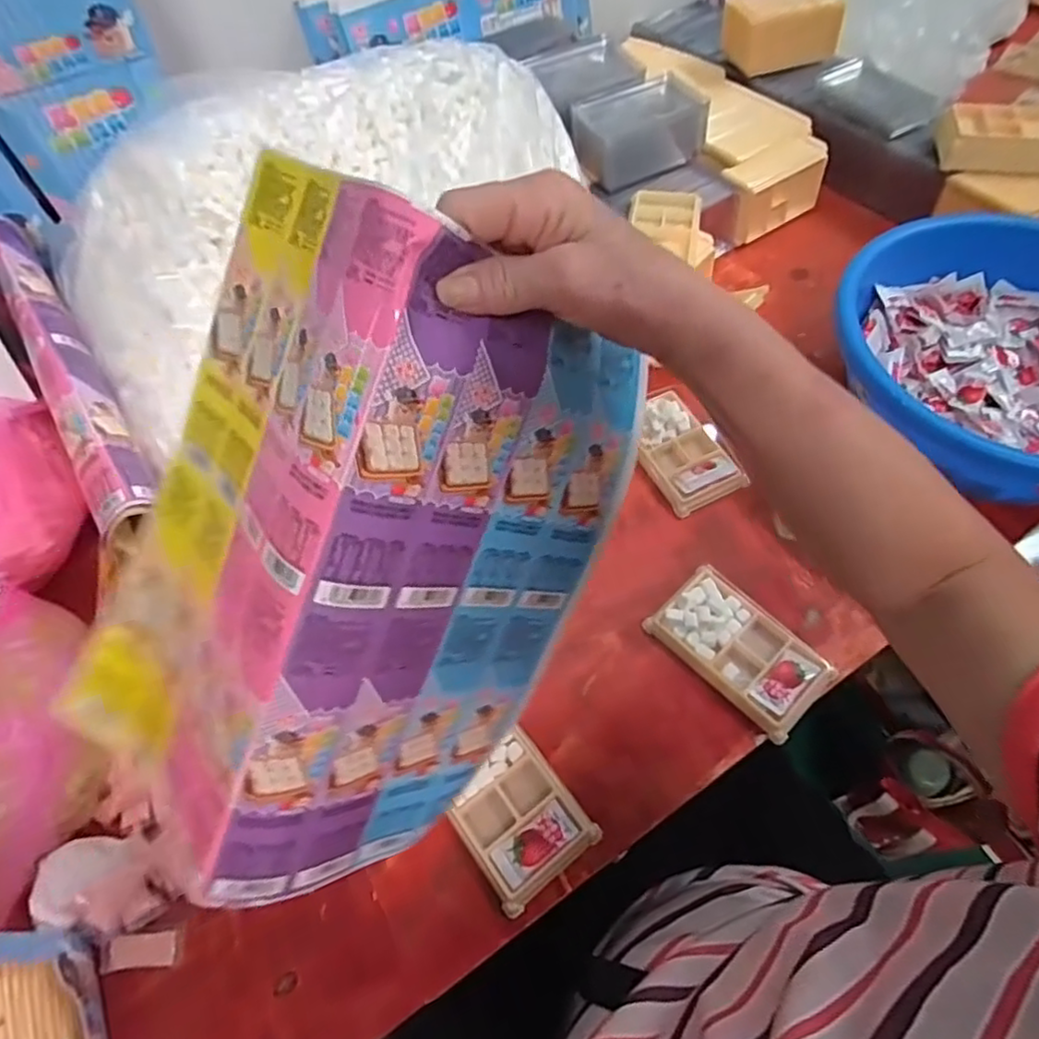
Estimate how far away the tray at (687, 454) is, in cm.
63.3
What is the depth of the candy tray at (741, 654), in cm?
52.9
